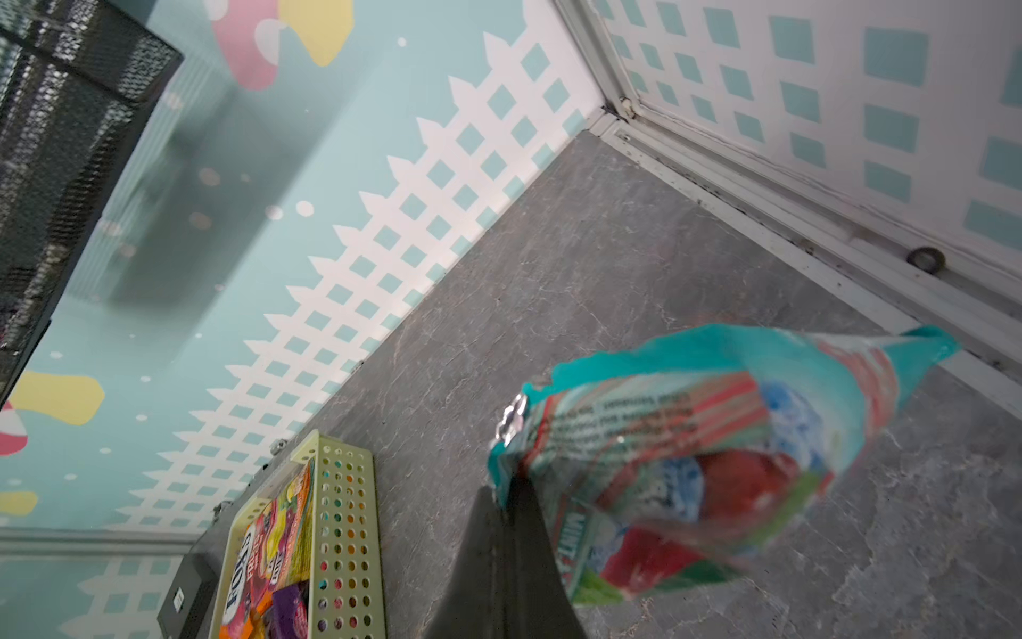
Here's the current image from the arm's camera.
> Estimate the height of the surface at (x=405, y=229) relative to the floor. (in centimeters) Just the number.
7.6
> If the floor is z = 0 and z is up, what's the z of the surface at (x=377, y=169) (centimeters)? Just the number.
15.6
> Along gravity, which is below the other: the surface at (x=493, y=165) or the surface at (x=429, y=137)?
surface at (x=493, y=165)
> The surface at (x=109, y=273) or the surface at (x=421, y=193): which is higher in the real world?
surface at (x=109, y=273)
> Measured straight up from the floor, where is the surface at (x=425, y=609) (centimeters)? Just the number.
0.0
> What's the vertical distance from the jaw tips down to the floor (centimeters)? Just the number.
20.2
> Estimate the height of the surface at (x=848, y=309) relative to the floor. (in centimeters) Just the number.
0.0
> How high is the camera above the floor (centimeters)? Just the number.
28.6
